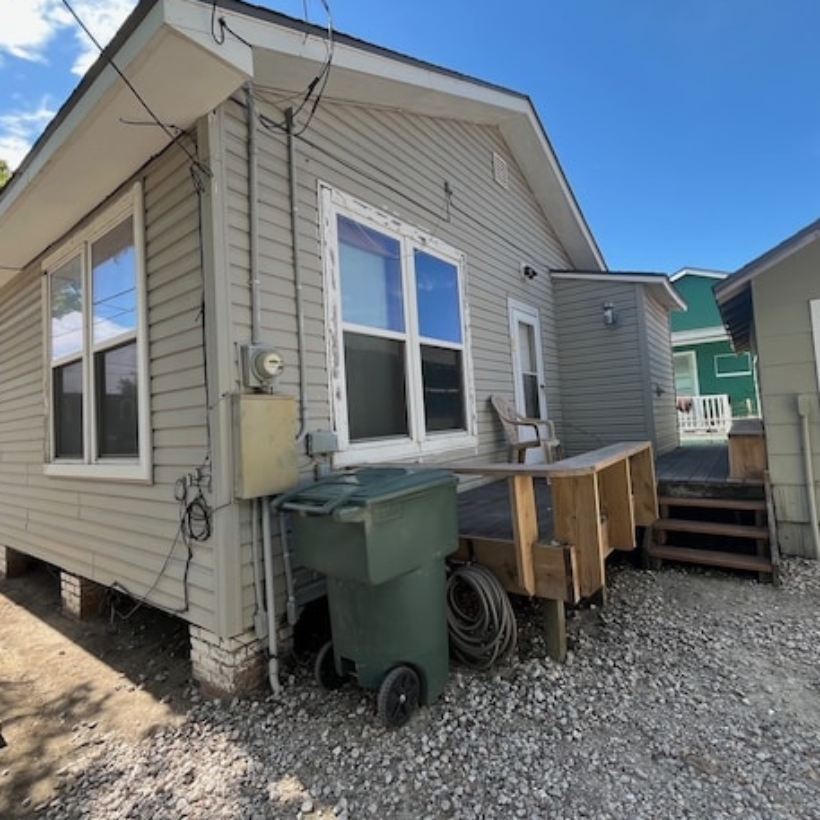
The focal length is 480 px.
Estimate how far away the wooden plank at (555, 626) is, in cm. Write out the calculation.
Endpoints: (552, 599), (558, 662)
Real size ≈ 37.8 cm
Apparent size = sqrt((558 - 552)^2 + (662 - 599)^2) = 63 px
Depth = focal length * real size / apparent size = 480 * 37.8 / 63 = 288.0 cm
